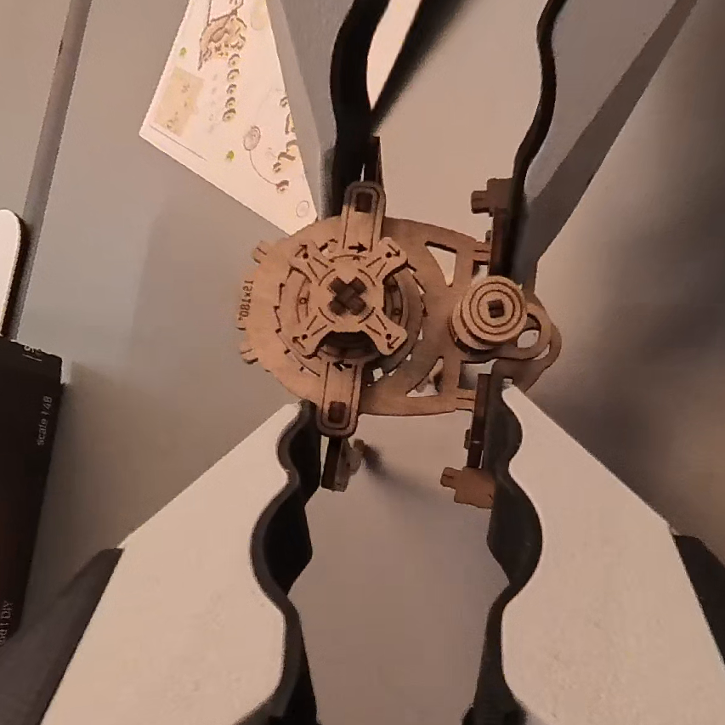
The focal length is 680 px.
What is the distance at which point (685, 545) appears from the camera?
0.286ft

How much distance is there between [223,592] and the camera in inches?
3.29

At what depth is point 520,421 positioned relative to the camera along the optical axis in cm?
11.8

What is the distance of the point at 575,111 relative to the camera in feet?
0.421

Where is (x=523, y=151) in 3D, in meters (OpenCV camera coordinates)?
(0.033, -0.041, 0.142)

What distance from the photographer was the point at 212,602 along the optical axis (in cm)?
8.2

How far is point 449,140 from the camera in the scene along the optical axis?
239 millimetres

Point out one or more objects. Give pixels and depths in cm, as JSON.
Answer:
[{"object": "wooden gear assembly", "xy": [384, 326], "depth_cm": 13.9}]

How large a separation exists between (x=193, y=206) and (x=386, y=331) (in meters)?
0.201

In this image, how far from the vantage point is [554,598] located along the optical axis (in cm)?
7.9

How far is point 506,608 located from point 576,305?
12.9 cm

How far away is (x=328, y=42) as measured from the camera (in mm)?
136

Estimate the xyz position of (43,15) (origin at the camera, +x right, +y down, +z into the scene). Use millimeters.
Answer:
(-191, -205, 467)
